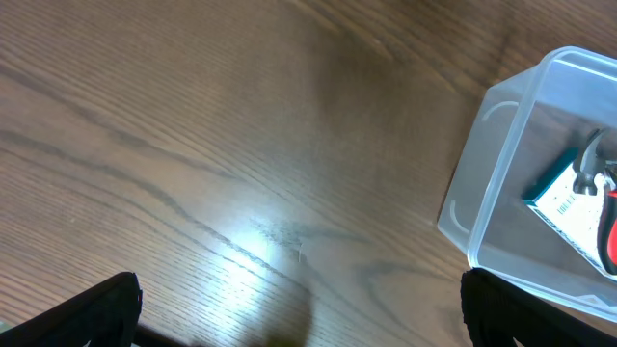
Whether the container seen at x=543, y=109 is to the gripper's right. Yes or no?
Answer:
Yes
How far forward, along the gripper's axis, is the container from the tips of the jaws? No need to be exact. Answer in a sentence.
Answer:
Depth-wise, along the approach, the container lies in front of the fingers by 25 cm.
